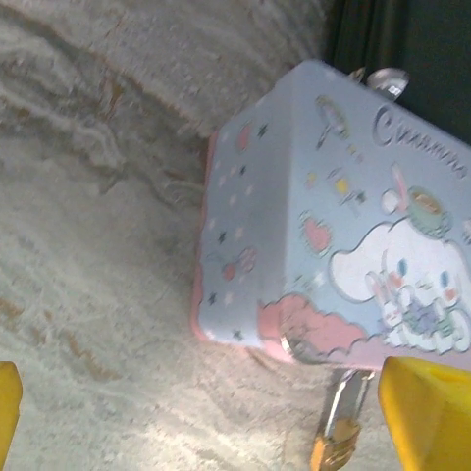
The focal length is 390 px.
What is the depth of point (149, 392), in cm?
18.7
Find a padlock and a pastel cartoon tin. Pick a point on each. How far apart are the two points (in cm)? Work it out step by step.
Padlock: at (337, 446), depth: about 21.3 cm
Pastel cartoon tin: at (354, 226), depth: about 16.6 cm
Gap across the image: about 12.3 cm
Depth gap = 21.3 - 16.6 = 4.7 cm
Total distance = sqrt(gap across the image^2 + depth gap^2) = sqrt(12.3^2 + 4.7^2) = 13.2 cm
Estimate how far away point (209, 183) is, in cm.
21.5
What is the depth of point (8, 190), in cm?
17.0
